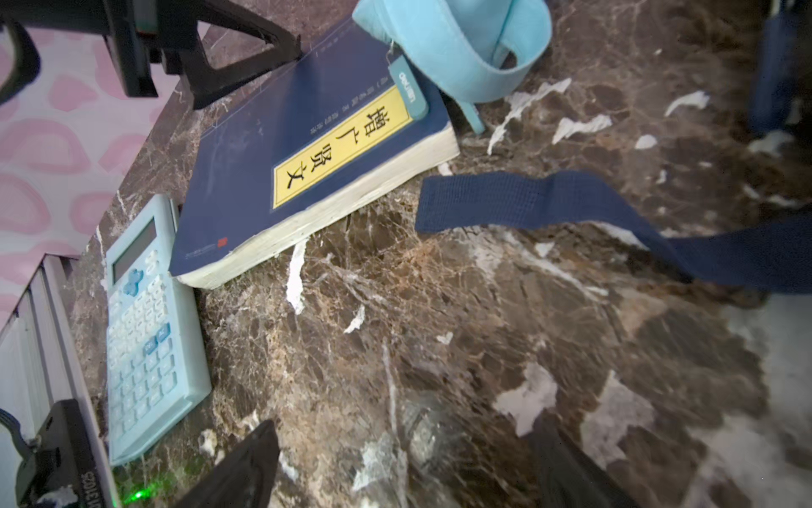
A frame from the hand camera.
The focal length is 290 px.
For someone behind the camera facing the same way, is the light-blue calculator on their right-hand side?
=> no
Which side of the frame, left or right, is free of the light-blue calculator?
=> right
